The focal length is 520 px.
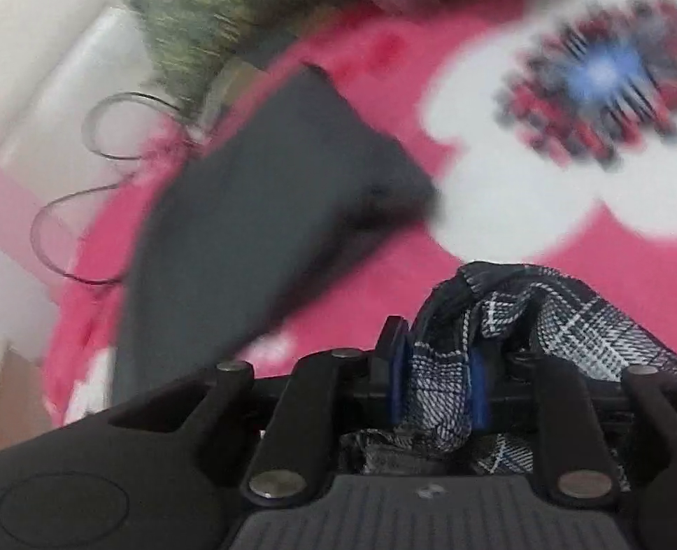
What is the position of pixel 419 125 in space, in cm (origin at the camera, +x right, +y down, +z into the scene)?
(5.2, -9.8, 33.2)

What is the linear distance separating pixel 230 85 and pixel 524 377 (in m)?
0.560

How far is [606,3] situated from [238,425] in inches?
12.33

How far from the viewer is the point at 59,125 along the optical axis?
738mm

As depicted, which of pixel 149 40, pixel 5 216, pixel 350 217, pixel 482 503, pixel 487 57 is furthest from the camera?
pixel 5 216

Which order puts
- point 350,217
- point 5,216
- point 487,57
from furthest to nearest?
1. point 5,216
2. point 487,57
3. point 350,217

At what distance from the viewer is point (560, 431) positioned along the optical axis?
0.070 metres

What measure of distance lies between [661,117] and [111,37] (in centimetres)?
77.8

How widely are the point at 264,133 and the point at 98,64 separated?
0.522m

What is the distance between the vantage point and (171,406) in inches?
3.35

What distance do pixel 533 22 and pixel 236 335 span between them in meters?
0.276

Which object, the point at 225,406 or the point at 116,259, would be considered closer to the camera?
the point at 225,406

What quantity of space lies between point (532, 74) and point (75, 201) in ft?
2.508

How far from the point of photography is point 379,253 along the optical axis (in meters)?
0.281

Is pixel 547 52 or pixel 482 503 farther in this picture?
pixel 547 52

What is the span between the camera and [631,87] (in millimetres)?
216

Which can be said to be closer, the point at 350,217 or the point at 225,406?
the point at 225,406

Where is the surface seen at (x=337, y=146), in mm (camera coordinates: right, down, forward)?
(-2, -77, 314)

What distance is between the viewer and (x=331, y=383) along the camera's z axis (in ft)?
0.294

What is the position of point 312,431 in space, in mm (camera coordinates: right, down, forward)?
(-4, 23, 76)

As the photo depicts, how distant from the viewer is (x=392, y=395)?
96mm

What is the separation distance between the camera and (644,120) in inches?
7.90

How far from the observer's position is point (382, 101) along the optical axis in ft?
1.278
